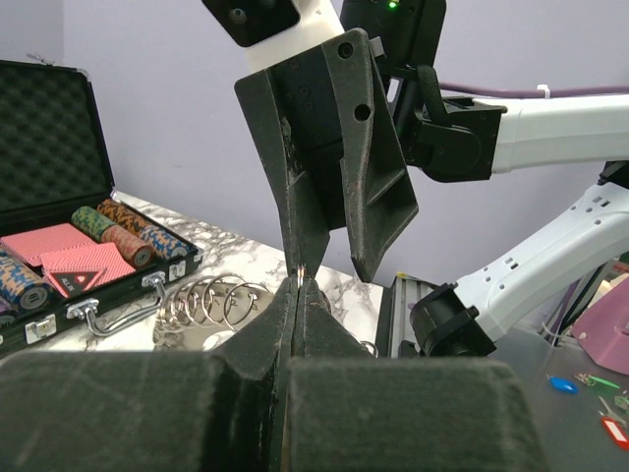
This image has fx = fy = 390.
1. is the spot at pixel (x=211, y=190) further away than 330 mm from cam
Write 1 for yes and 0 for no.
1
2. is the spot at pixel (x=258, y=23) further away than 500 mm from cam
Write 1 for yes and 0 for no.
0
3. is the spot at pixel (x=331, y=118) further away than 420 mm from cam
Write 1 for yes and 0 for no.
0
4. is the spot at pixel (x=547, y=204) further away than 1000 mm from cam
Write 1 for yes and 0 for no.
0
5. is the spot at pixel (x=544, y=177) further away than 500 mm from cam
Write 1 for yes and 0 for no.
1
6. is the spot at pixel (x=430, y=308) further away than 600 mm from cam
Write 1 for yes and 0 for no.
0
